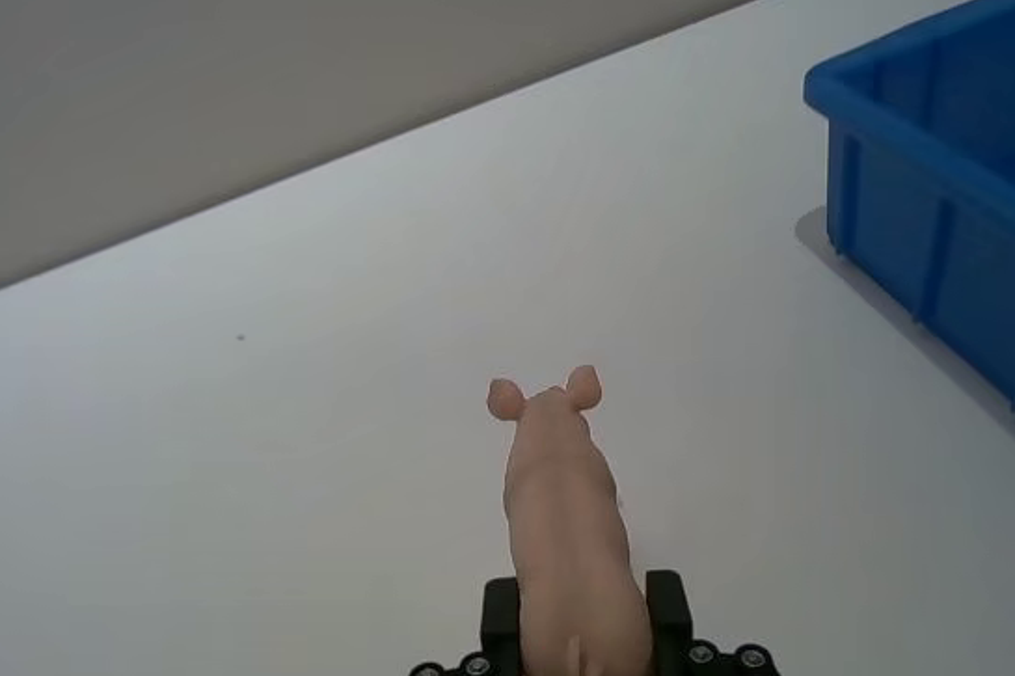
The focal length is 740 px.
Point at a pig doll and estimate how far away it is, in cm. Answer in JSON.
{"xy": [585, 617], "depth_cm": 15.1}
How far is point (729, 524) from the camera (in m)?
0.22
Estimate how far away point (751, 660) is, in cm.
14.8
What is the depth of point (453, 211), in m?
0.35
